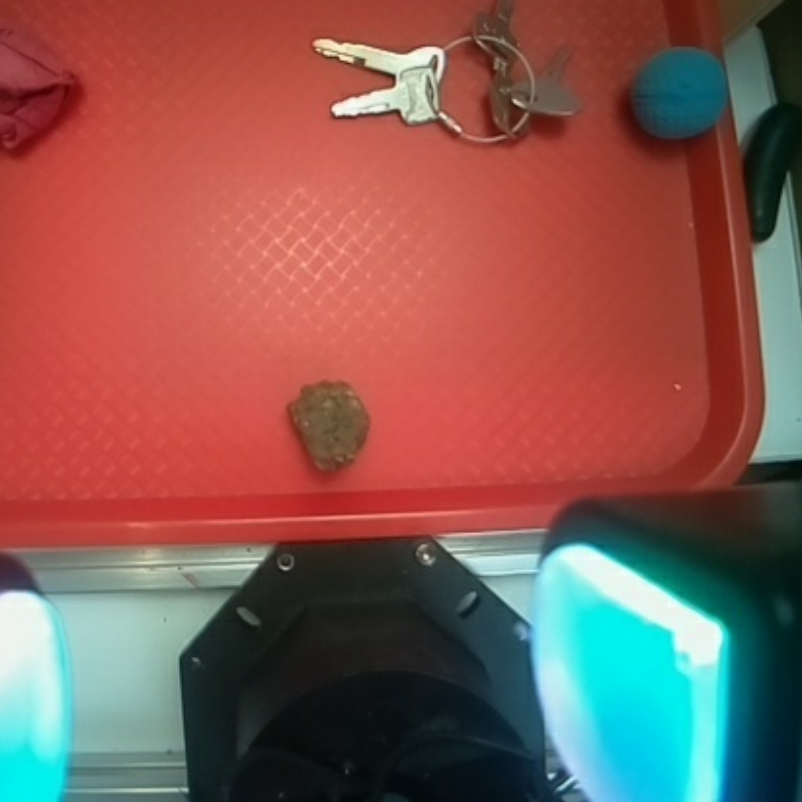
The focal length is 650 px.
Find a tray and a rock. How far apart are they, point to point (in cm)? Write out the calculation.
Tray: at (299, 523), depth ~ 27.4 cm
Rock: at (326, 422), depth ~ 26.7 cm
Difference in the image plane ~ 4.5 cm
Depth difference = 27.4 - 26.7 = 0.7 cm
Distance = sqrt(difference in the image plane**2 + depth difference**2) = sqrt(4.5**2 + 0.7**2) = 4.6 cm
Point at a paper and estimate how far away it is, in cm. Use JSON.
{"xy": [16, 82], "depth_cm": 28.1}
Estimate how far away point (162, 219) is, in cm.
29.6
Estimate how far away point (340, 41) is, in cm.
30.3
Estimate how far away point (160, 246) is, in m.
0.295
